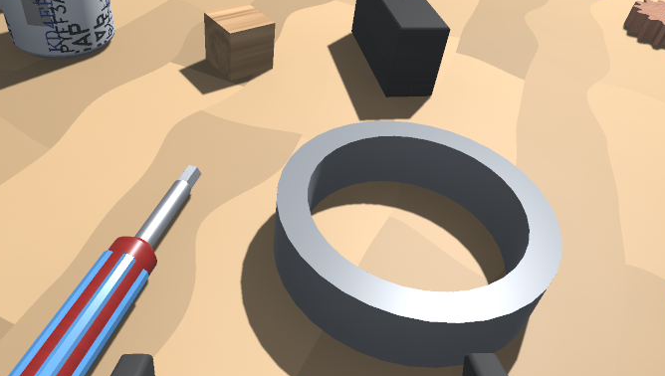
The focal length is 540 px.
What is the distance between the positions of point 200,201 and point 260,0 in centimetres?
19.6

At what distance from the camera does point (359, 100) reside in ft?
0.905

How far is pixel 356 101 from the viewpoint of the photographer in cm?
27.5

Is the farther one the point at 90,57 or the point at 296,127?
the point at 90,57

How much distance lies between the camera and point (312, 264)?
0.161 m

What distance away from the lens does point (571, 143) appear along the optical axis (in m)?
0.269

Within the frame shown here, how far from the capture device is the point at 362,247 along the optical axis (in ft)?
0.659

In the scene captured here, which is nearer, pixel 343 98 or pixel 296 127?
pixel 296 127

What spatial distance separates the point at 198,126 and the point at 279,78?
60 millimetres

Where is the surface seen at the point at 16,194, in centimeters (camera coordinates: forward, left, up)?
(19.9, 12.1, -0.2)

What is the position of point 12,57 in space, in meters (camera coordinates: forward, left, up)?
(0.269, 0.166, 0.068)

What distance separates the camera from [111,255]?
0.536 ft

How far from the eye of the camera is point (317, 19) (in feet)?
1.123

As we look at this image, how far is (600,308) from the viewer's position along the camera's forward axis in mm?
193

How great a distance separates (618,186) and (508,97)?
75mm

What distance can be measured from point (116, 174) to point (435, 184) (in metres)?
0.131
